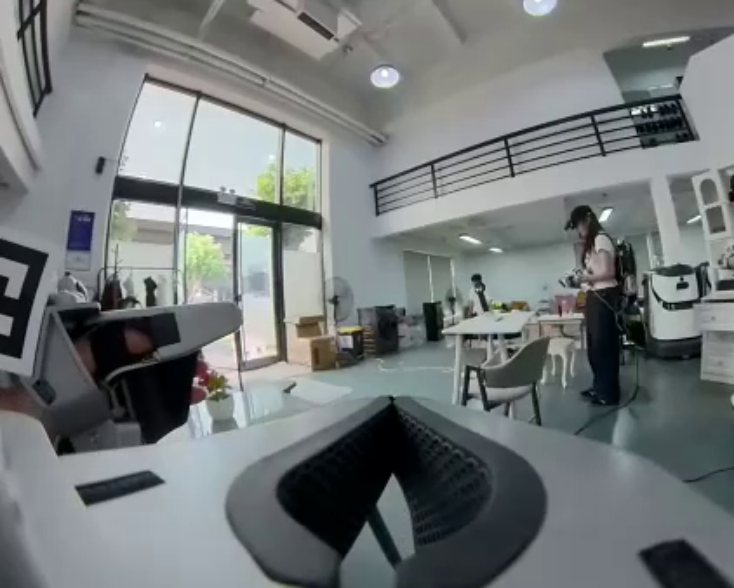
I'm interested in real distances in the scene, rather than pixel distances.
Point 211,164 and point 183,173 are 0.47 m apart.
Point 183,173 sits 3.12 m from the camera.
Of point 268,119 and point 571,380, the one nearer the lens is point 571,380.
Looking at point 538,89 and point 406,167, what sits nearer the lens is point 538,89.
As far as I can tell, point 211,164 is 3.43 m from the camera.
